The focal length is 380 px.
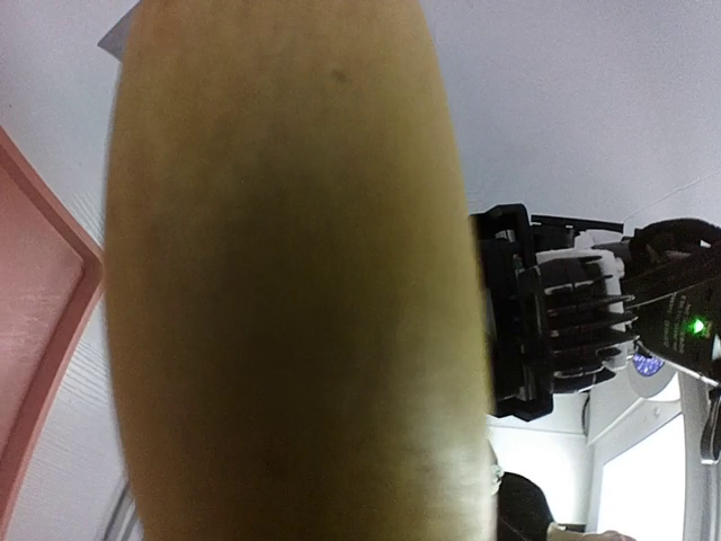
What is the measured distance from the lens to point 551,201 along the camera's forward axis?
572mm

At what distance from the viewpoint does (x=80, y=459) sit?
0.257 m

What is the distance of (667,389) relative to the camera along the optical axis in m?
2.227

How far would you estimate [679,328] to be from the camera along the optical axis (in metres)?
0.132

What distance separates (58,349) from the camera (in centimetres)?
22.3

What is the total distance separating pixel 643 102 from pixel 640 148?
0.262 ft

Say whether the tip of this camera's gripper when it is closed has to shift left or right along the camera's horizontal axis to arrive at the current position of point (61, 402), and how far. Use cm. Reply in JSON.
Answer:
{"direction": "left", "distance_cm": 24.5}

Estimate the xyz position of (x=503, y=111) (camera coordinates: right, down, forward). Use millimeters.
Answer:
(212, -212, 477)

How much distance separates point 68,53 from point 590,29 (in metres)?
0.554

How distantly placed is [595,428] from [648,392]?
0.818 meters

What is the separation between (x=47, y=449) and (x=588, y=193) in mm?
767

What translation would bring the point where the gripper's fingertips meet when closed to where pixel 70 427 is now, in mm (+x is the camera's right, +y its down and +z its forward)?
(-244, 91, 157)

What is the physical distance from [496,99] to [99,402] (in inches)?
23.03

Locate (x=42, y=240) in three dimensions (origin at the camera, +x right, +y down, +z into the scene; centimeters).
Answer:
(-22.4, -1.7, 21.6)

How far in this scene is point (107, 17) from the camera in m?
0.241

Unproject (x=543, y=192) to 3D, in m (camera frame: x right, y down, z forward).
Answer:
(0.313, -0.115, 0.563)

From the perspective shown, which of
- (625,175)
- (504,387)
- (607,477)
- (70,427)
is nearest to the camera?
(504,387)

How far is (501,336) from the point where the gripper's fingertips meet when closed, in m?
0.094

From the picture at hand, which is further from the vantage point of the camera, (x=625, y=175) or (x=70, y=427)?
(x=625, y=175)

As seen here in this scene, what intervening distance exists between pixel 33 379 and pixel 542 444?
3.682 metres

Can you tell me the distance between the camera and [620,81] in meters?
0.387

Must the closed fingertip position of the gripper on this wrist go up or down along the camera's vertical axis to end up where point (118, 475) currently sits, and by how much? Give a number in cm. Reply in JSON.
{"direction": "down", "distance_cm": 16.2}

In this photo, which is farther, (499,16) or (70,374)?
(499,16)

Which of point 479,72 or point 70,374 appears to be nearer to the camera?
point 70,374

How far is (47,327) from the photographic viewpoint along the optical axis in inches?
8.77

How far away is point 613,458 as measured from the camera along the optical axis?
2.613m

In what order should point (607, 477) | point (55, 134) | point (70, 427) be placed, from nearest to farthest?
point (55, 134), point (70, 427), point (607, 477)
